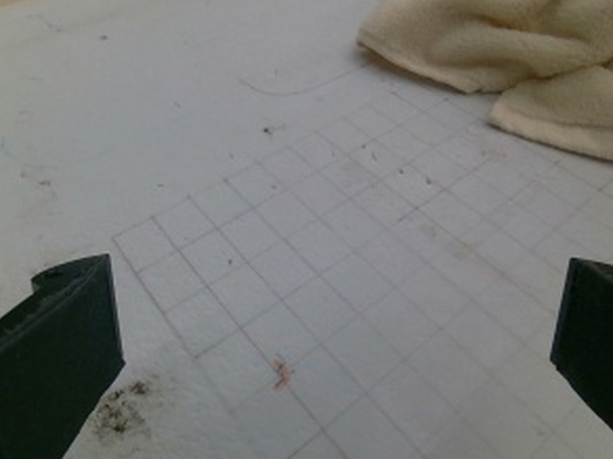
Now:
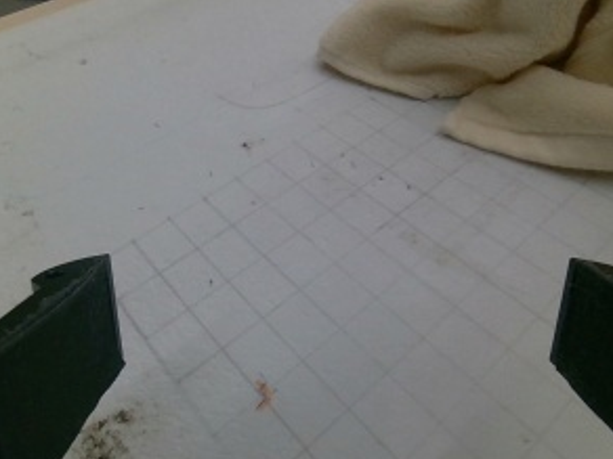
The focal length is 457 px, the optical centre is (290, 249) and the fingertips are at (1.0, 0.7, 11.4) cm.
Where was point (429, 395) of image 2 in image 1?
[446, 384]
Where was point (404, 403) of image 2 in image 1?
[421, 390]
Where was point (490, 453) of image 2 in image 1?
[505, 444]
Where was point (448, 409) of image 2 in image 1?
[464, 399]
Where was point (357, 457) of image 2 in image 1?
[374, 441]
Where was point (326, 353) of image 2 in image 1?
[344, 337]
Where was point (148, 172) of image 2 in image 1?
[167, 151]
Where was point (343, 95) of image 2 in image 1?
[366, 88]
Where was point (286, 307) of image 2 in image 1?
[305, 290]
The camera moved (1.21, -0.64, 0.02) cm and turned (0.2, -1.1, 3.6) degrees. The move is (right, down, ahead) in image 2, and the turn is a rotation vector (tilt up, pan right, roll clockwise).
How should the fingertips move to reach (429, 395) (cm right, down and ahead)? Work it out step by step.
In image 1: (446, 384)
Lens distortion: small
With the camera's turn undone = (446, 384) rotated by (-0.2, 1.1, -3.6) degrees = (464, 376)
Disparity in x = 464 − 429 = 35 px
Pixels from centre = 464 − 290 = 174 px
Depth = (focal length × move right − pixels from centre × move ahead) / disparity = (457 × 1.21 − 174 × 0.02) / 35 = (552.97 − 3.48) / 35 = 549.49 / 35 = 15.7 cm
Right of the camera = (x − centre x) × depth / focal length = (429 − 290) × 15.7 / 457 = 4.8 cm
Down from the camera = (y − centre y) × depth / focal length = (395 − 249) × 15.7 / 457 = 5.0 cm
From the fingertips = (right, down, depth) − fingertips = (4.8, 5.0, 15.7) − (1.0, 0.7, 11.4) = (3.8, 4.3, 4.3) cm
If I closed now, would that point be between the fingertips? no
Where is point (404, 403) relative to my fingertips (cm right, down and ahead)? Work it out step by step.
In image 1: (421, 390)
Lens distortion: small
With the camera's turn undone = (421, 390) rotated by (-0.2, 1.1, -3.6) degrees = (439, 384)
Disparity in x = 439 − 404 = 35 px
Pixels from centre = 439 − 290 = 149 px
Depth = (focal length × move right − pixels from centre × move ahead) / disparity = (457 × 1.21 − 149 × 0.02) / 35 = (552.97 − 2.98) / 35 = 549.99 / 35 = 15.7 cm
Right of the camera = (x − centre x) × depth / focal length = (404 − 290) × 15.7 / 457 = 3.9 cm
Down from the camera = (y − centre y) × depth / focal length = (403 − 249) × 15.7 / 457 = 5.3 cm
From the fingertips = (right, down, depth) − fingertips = (3.9, 5.3, 15.7) − (1.0, 0.7, 11.4) = (2.9, 4.6, 4.3) cm
If I closed now, would that point be between the fingertips? no
